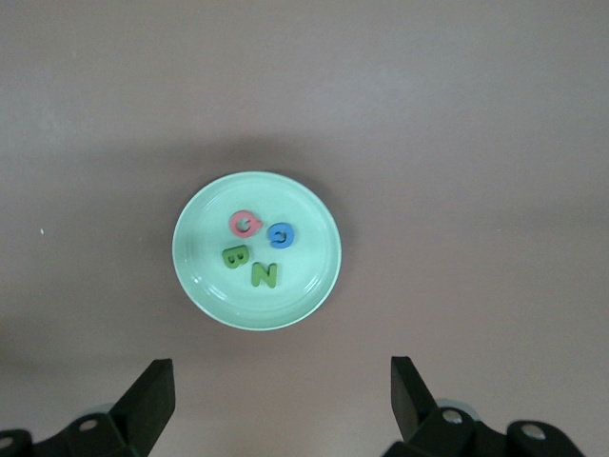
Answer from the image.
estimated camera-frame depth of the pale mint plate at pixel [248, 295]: 47 cm
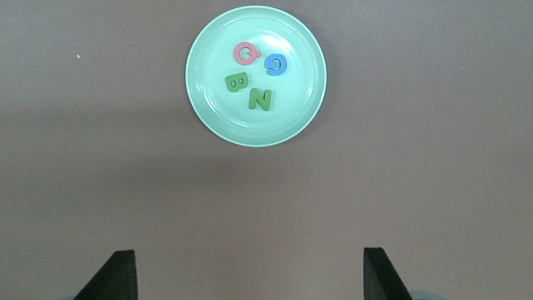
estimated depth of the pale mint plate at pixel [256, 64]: 56 cm
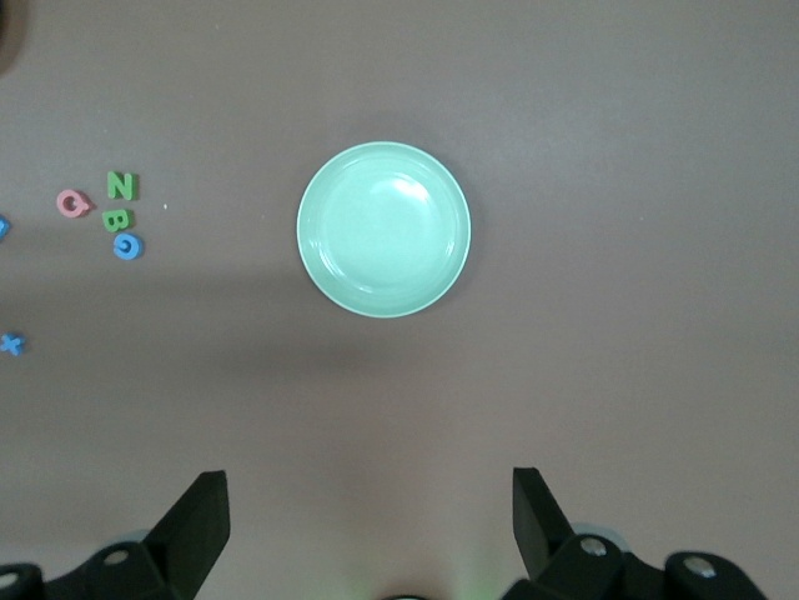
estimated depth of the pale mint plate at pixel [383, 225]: 57 cm
